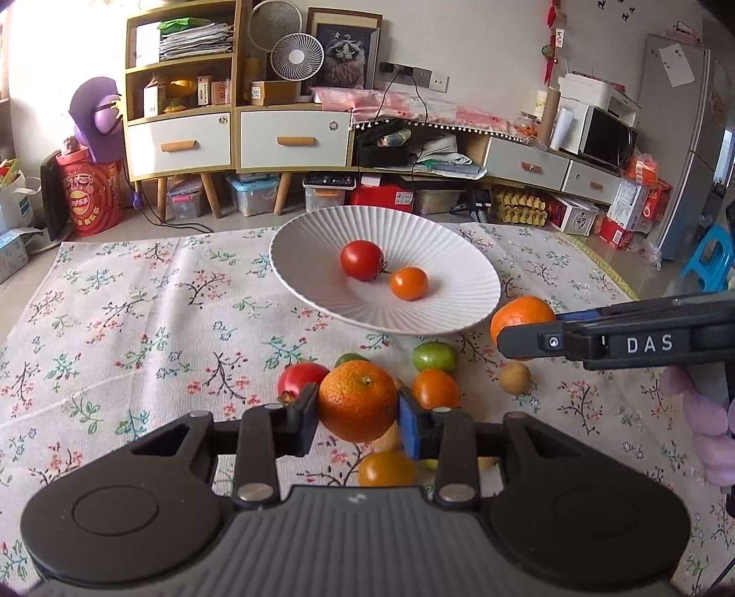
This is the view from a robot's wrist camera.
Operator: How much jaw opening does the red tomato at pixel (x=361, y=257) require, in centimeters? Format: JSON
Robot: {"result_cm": 3.9}
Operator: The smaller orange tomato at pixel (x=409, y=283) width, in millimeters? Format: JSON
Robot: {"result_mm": 34}
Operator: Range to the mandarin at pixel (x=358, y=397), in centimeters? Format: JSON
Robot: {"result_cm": 12.8}
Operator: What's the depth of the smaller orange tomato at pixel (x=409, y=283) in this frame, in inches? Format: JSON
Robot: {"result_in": 11.8}
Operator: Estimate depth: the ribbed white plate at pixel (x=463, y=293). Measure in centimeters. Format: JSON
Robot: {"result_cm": 30.4}
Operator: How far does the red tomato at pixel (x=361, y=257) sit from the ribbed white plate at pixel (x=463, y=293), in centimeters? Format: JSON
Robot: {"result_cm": 9.9}
